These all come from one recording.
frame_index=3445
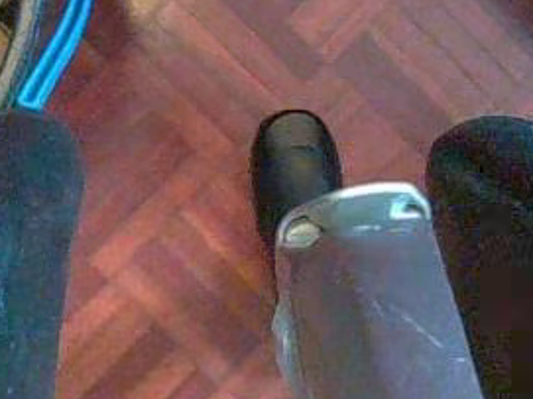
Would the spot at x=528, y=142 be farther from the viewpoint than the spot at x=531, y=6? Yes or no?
no
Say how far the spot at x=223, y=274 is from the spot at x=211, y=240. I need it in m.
roughly 0.028 meters
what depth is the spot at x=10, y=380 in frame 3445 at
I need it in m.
roughly 0.066 meters
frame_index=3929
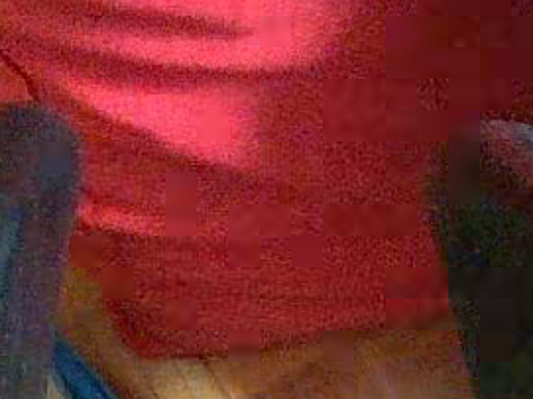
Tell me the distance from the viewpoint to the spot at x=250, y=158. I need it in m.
roughly 0.315 meters
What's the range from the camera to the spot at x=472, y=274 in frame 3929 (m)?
roughly 0.095 meters
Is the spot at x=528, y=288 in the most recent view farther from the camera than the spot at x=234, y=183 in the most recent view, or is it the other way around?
the spot at x=234, y=183 in the most recent view
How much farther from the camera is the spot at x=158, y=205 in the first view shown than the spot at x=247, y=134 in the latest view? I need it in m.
0.333 meters
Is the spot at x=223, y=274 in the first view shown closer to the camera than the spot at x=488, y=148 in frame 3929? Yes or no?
no
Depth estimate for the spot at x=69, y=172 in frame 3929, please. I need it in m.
roughly 0.093 meters
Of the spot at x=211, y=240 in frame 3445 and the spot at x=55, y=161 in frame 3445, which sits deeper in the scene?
the spot at x=211, y=240 in frame 3445
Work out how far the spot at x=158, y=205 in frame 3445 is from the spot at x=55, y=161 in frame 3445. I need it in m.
roughly 0.547 meters
